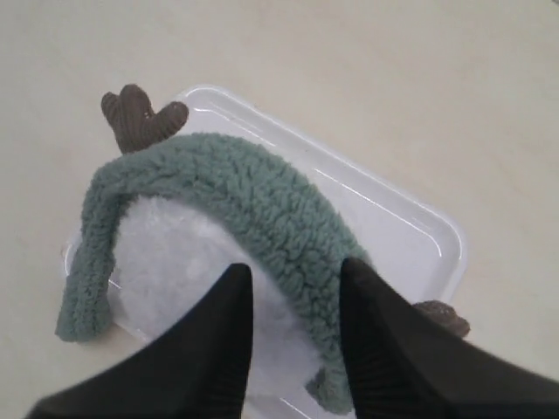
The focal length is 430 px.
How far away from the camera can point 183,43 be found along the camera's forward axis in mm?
379

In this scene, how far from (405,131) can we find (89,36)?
28.6 centimetres

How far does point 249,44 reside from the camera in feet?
1.239

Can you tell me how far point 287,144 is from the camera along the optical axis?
35.3cm

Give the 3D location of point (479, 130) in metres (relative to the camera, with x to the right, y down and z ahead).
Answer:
(0.164, -0.051, 0.356)

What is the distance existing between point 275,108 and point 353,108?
0.065 metres

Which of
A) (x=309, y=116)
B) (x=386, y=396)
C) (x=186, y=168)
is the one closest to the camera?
(x=386, y=396)

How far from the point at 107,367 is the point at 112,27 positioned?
0.282m

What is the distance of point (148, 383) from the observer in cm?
6.1

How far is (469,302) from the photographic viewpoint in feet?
1.056

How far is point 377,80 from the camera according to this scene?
0.369 meters

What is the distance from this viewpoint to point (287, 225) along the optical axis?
0.140 metres

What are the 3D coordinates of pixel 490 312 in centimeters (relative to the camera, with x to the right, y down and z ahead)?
(15.6, 8.8, 32.0)

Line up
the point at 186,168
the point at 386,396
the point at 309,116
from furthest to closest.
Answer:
the point at 309,116
the point at 186,168
the point at 386,396

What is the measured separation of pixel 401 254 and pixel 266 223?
219 mm

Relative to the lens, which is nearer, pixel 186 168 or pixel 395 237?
pixel 186 168

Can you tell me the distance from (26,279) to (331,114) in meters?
0.269

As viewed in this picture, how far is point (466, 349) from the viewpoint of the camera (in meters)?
0.071

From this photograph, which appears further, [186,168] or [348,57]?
[348,57]

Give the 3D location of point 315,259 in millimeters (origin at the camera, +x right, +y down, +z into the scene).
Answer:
(12, 22, 141)

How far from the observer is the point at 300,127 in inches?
14.06

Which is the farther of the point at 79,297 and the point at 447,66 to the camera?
the point at 447,66
